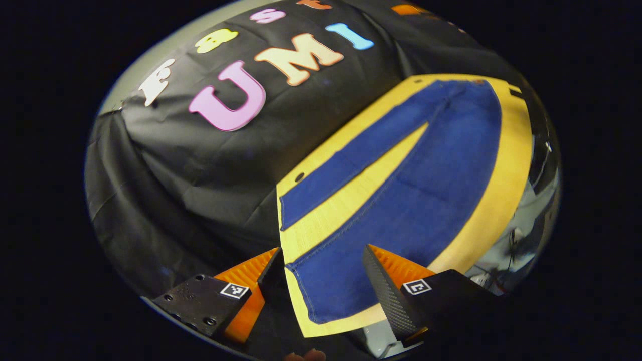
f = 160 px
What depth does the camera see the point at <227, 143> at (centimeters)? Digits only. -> 57.1
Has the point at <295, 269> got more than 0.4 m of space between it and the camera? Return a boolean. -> False
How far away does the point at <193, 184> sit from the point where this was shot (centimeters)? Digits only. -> 58.4
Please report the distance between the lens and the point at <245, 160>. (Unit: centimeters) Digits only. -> 64.0
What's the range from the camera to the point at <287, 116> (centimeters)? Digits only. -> 60.1
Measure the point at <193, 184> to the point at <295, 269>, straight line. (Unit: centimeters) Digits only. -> 64.5
